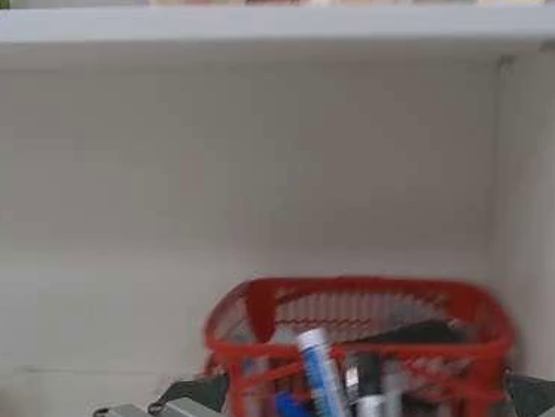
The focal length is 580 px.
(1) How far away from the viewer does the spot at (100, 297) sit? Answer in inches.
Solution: Around 25.2 in
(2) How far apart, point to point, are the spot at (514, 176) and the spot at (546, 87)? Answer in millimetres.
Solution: Around 103 mm
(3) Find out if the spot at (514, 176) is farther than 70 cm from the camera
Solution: No
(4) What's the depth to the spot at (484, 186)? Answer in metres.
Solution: Around 0.557 m
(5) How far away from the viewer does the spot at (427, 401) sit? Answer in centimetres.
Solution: Around 35.8 cm
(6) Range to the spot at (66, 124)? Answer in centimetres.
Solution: Around 61.1 cm
